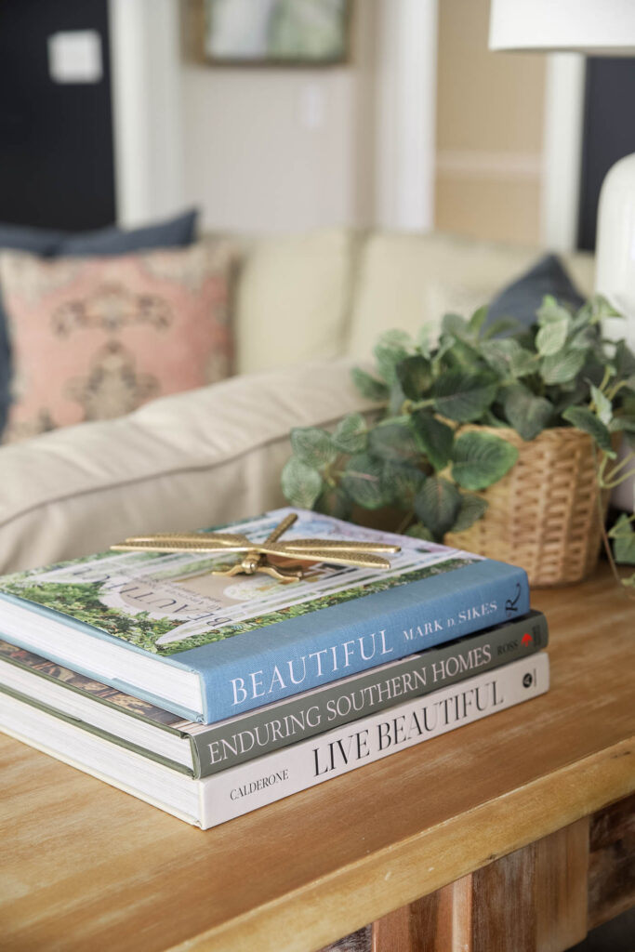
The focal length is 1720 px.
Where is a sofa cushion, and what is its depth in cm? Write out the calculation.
Position in the image: (434, 282)
Opposite edges: (354, 299), (590, 255)
Span in the image = sqrt((590 - 354)**2 + (299 - 255)**2) = 240 px
Real span ~ 62.0 cm
Distance = focal length * real span / span in the image = 1720 * 62.0 / 240 = 444.3 cm
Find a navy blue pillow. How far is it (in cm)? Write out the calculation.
Position in the image: (535, 292)
Opposite edges: (487, 314), (568, 276)
Span in the image = sqrt((568 - 487)**2 + (314 - 276)**2) = 89 px
Real span ~ 19.0 cm
Distance = focal length * real span / span in the image = 1720 * 19.0 / 89 = 367.2 cm
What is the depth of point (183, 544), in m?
2.29
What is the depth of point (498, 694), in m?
2.25
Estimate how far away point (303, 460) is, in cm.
257.2
